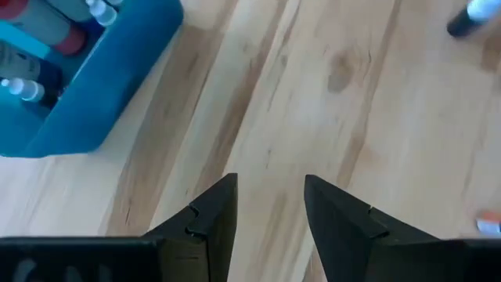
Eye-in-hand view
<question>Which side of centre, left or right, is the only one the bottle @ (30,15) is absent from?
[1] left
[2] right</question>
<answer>2</answer>
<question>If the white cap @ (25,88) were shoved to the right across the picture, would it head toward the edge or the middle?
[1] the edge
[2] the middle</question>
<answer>2</answer>
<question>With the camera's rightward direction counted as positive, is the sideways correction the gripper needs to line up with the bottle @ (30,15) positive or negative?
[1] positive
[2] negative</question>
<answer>2</answer>
